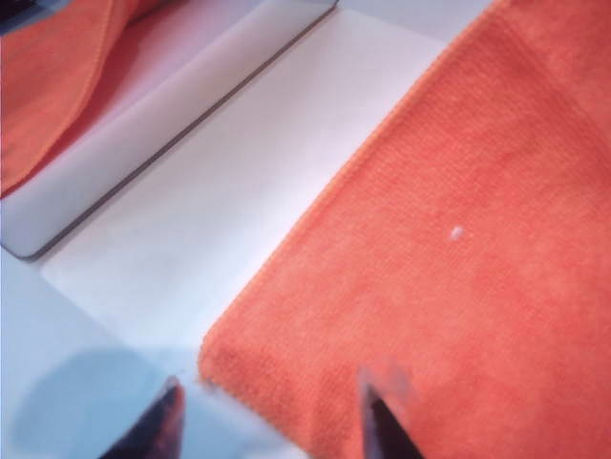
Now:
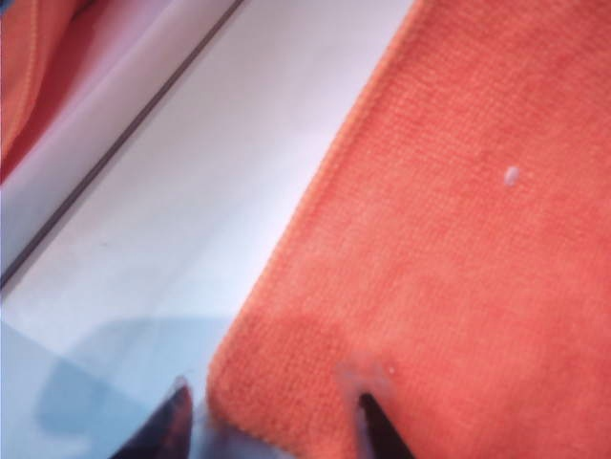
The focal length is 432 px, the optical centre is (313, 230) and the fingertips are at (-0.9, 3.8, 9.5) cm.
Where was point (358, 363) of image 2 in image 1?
[318, 354]
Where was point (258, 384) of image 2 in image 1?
[240, 357]
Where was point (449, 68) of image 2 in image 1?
[422, 146]
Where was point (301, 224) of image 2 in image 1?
[293, 241]
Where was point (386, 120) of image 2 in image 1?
[370, 175]
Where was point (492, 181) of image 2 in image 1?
[441, 234]
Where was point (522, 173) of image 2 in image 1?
[465, 233]
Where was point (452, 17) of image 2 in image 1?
[429, 112]
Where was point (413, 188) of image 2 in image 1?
[382, 229]
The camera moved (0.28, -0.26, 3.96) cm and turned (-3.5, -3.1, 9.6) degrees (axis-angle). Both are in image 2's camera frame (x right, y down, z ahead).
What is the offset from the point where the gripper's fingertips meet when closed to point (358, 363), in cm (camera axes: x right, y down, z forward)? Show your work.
Same point in image 1: (318, 354)
Lens distortion: small
Corrected for the turn = (318, 354) rotated by (3.5, 3.1, -9.6) degrees = (359, 322)
Shift in y = 322 − 363 = -41 px
Pixels from centre = 322 − 230 = 92 px
Depth = (focal length × move down − pixels from centre × move ahead) ÷ shift = (432 × (-0.26) − 92 × 3.96) ÷ (-41) = (-112.32 − 364.32) ÷ (-41) = -476.64 ÷ (-41) = 11.6 cm
Right of the camera = (x − centre x) × depth ÷ focal length = (358 − 313) × 11.6 ÷ 432 = 1.2 cm
Down from the camera = (y − centre y) × depth ÷ focal length = (363 − 230) × 11.6 ÷ 432 = 3.6 cm
From the fingertips = (right, down, depth) − fingertips = (1.2, 3.6, 11.6) − (-0.9, 3.8, 9.5) = (2.1, -0.2, 2.1) cm
Is that point where the fingertips would close? no
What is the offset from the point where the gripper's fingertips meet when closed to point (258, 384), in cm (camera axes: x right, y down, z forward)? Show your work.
Same point in image 1: (240, 357)
Lens distortion: small
Corrected for the turn = (240, 357) rotated by (3.5, 3.1, -9.6) degrees = (284, 336)
Shift in y = 336 − 384 = -48 px
Pixels from centre = 336 − 230 = 106 px
Depth = (focal length × move down − pixels from centre × move ahead) ÷ shift = (432 × (-0.26) − 106 × 3.96) ÷ (-48) = (-112.32 − 419.76) ÷ (-48) = -532.08 ÷ (-48) = 11.1 cm
Right of the camera = (x − centre x) × depth ÷ focal length = (258 − 313) × 11.1 ÷ 432 = -1.4 cm
Down from the camera = (y − centre y) × depth ÷ focal length = (384 − 230) × 11.1 ÷ 432 = 4.0 cm
From the fingertips = (right, down, depth) − fingertips = (-1.4, 4.0, 11.1) − (-0.9, 3.8, 9.5) = (-0.5, 0.2, 1.6) cm
Is that point where the fingertips would close? maybe
